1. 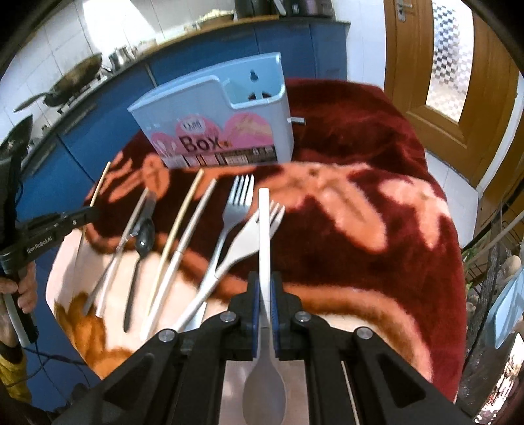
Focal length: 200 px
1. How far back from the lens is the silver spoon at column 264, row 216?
132 mm
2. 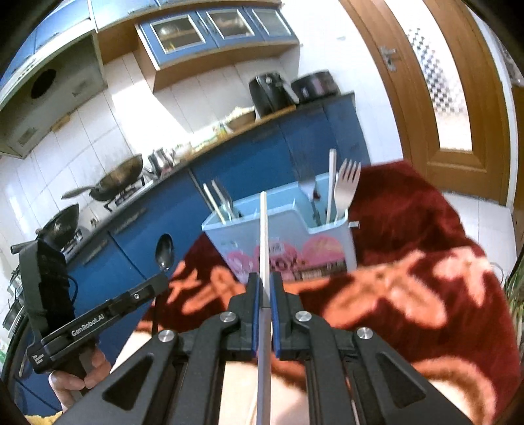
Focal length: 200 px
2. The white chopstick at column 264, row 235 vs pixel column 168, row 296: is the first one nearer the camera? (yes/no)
Yes
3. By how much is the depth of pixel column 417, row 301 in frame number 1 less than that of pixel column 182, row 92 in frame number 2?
889 mm
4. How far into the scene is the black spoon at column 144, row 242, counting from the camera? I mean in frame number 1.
177 mm
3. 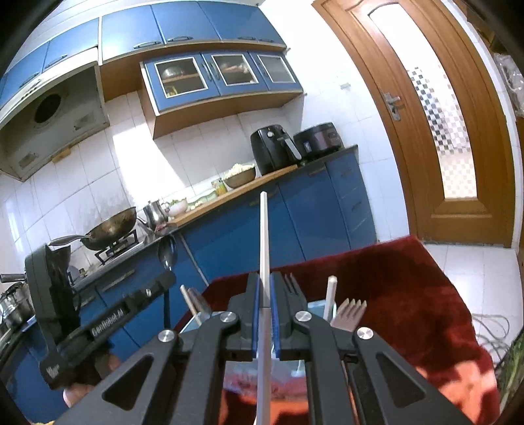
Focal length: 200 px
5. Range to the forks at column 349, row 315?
150 mm
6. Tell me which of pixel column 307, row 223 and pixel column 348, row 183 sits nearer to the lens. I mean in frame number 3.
Pixel column 307, row 223
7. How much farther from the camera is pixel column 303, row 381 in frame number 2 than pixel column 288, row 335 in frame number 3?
73 mm
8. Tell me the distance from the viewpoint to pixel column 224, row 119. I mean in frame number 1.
179 mm
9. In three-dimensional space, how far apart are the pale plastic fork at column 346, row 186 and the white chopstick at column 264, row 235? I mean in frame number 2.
126 mm
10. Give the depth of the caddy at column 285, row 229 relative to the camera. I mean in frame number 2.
223 mm
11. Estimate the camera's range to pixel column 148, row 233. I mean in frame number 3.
1007 mm
